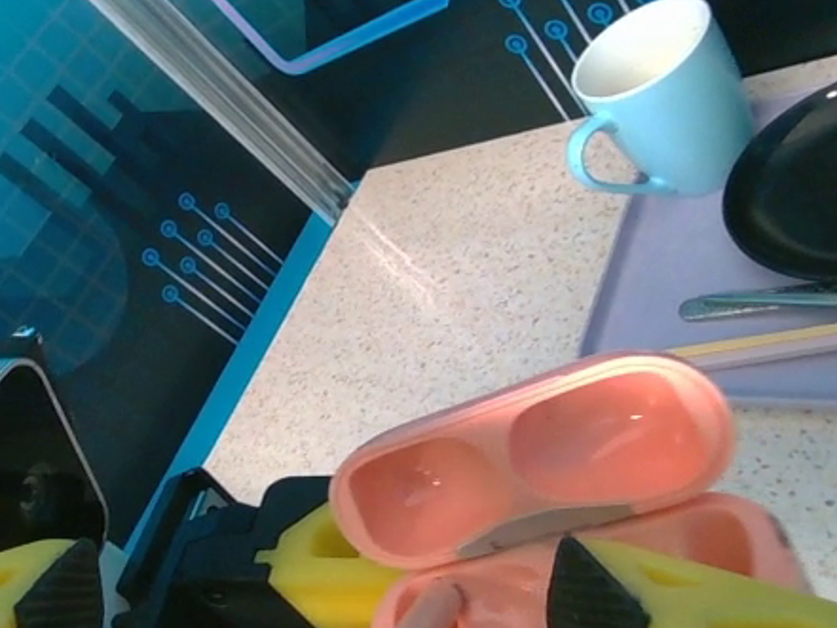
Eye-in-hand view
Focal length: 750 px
**Question:** Should the camera pan left to bring the pale-blue mug to the centre of the shot?
**Answer:** no

**Question:** Is the claim 'the pale-blue mug is not on the left side of the photo' correct?
**Answer:** yes

